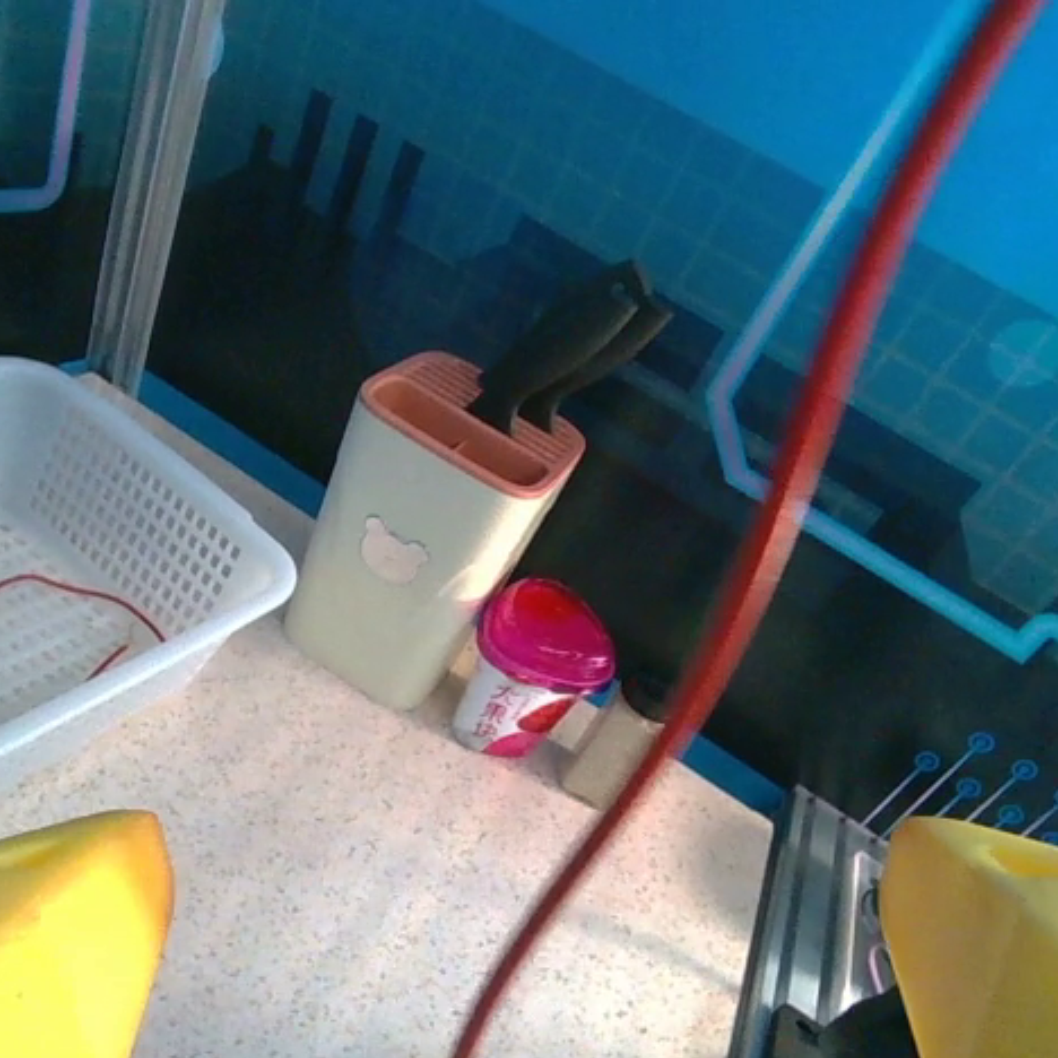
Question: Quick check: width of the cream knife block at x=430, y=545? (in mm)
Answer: ~126 millimeters.

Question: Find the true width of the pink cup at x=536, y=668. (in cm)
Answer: ~12.6 centimeters.

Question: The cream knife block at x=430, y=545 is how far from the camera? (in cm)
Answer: ~54.5 centimeters.

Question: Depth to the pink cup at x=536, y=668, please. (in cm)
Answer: ~55.7 centimeters.

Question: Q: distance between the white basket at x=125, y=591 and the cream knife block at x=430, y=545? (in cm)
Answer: ~20.9 centimeters.

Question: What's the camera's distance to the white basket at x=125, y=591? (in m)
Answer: ~0.578 meters.

